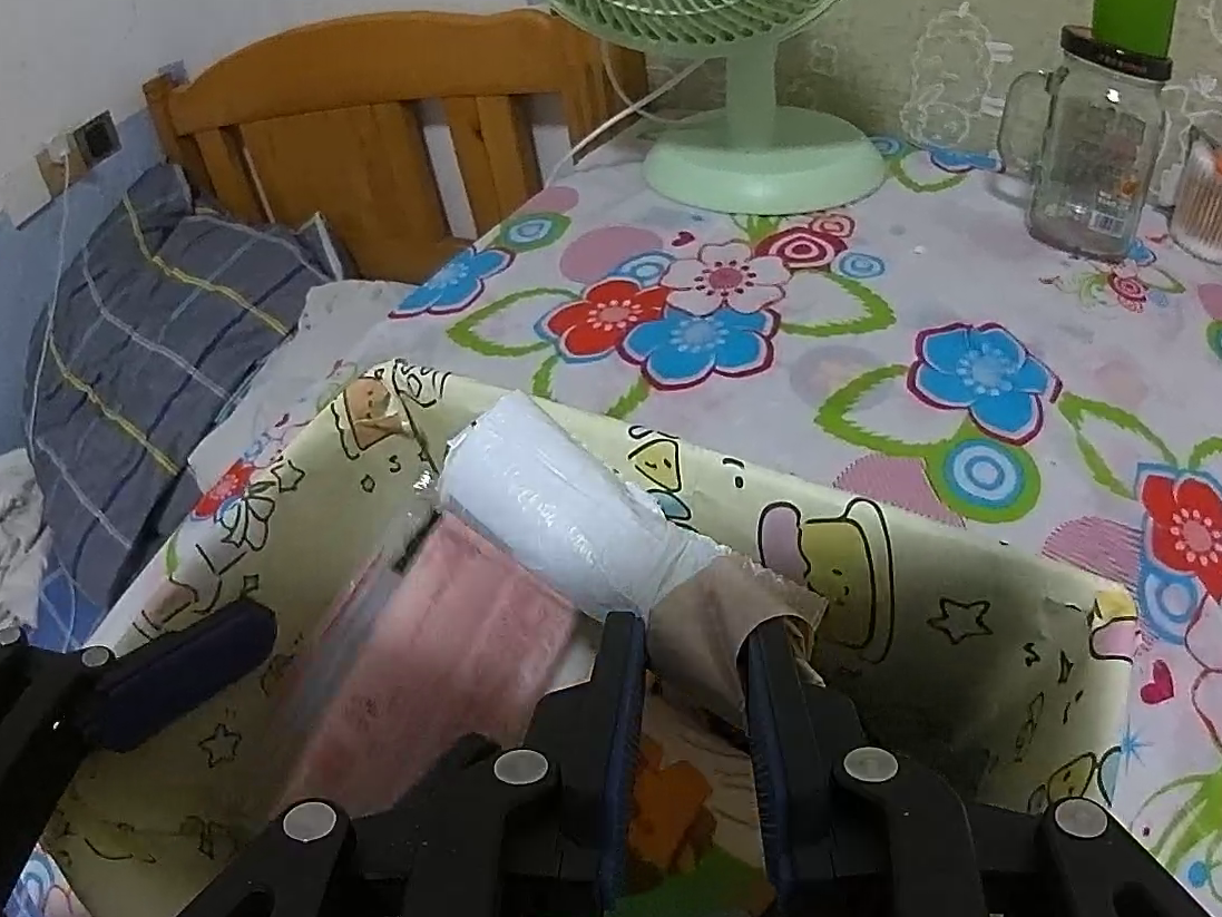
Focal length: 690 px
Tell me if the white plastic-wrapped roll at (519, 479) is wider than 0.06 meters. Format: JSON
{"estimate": false}

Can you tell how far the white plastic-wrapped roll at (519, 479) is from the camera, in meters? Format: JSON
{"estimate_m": 0.138}

